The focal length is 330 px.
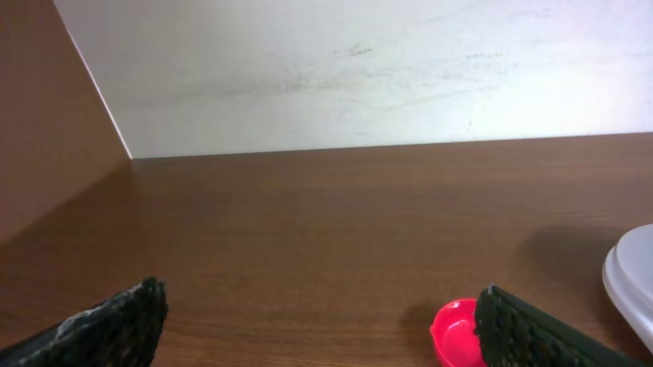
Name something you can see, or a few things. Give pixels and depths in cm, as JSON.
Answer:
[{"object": "pale wall", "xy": [356, 70], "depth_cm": 56.4}, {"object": "orange measuring scoop", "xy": [456, 331], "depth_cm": 26.5}, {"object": "brown side board", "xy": [46, 133], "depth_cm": 56.0}]

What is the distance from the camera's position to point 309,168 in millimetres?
566

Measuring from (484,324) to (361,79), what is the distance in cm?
52.6

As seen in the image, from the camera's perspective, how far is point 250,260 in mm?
379

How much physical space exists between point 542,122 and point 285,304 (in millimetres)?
518

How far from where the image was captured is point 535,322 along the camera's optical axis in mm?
73

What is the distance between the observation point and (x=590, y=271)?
304mm

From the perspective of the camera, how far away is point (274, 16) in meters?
0.542

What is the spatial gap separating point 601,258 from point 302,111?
18.84 inches

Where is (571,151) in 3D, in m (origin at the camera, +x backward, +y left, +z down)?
(-0.508, -0.380, -0.051)

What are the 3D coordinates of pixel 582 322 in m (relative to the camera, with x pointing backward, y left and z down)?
(-0.262, -0.205, 0.111)

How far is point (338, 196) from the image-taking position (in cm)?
47.7

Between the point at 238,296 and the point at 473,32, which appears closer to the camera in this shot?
the point at 238,296

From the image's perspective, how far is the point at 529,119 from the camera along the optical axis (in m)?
0.558

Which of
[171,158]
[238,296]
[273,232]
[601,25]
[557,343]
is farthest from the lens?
[171,158]

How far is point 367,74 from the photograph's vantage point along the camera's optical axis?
0.564 m

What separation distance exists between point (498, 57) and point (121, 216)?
63.5 cm

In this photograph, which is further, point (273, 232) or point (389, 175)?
point (389, 175)
